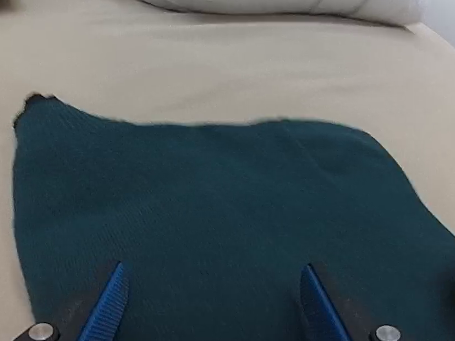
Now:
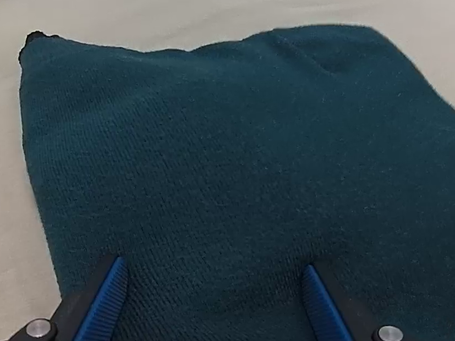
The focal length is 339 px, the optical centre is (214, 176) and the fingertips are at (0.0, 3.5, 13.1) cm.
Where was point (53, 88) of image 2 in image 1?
[48, 170]
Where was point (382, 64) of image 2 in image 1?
[377, 171]
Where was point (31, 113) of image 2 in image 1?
[23, 192]
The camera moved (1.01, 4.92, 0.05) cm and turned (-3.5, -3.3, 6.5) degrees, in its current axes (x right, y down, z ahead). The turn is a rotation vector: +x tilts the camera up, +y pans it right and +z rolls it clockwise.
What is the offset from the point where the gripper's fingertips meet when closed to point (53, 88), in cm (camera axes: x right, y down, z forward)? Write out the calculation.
Match in image 1: (48, 170)
Lens distortion: too large to triangulate
Depth ≈ 16.2 cm
Right of the camera ≈ -8.6 cm
Down from the camera ≈ -4.7 cm
From the fingertips = (right, down, depth) − fingertips = (-8.6, -4.7, 16.2) − (0.0, 3.5, 13.1) = (-8.6, -8.2, 3.1) cm
Between the fingers? no
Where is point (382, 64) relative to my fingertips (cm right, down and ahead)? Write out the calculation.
Match in image 1: (377, 171)
Lens distortion: too large to triangulate
Depth ≈ 21.4 cm
Right of the camera ≈ 12.2 cm
Down from the camera ≈ -8.1 cm
From the fingertips = (right, down, depth) − fingertips = (12.2, -8.1, 21.4) − (0.0, 3.5, 13.1) = (12.2, -11.6, 8.3) cm
Between the fingers? no
